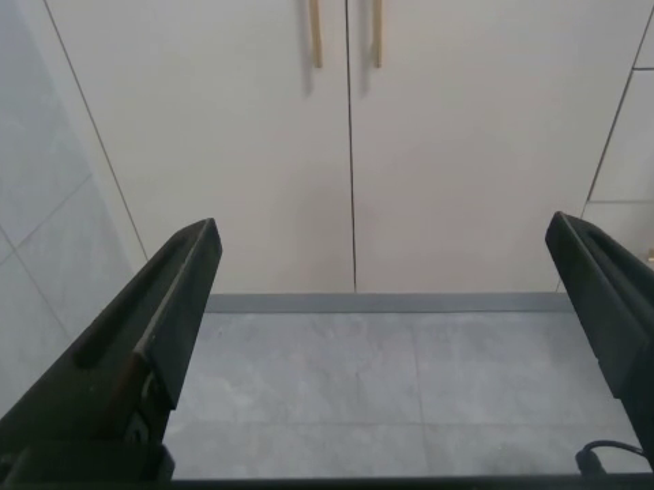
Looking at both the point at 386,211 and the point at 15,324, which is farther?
the point at 386,211

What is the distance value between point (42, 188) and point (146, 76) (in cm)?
22.1

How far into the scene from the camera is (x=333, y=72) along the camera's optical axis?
25.22 inches

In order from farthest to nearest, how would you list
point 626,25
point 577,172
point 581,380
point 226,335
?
point 226,335 → point 581,380 → point 577,172 → point 626,25

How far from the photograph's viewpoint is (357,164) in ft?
2.395

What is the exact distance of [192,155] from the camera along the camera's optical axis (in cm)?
74.0

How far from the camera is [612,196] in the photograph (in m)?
0.732

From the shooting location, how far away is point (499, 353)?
901mm

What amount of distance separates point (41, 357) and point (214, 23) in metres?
0.534

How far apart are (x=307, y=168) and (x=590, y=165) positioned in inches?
18.46

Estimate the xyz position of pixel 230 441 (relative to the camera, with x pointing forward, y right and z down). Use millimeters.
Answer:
(790, -171, 353)

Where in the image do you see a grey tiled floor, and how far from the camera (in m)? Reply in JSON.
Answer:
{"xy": [369, 383], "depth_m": 0.870}

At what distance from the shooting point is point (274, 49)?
2.053 feet

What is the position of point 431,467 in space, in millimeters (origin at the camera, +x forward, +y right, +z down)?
(724, 176, 376)

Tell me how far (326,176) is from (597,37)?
0.443 metres

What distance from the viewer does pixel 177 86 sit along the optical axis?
67.0 centimetres

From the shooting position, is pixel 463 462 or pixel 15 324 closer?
pixel 15 324

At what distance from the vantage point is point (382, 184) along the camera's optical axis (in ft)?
2.462
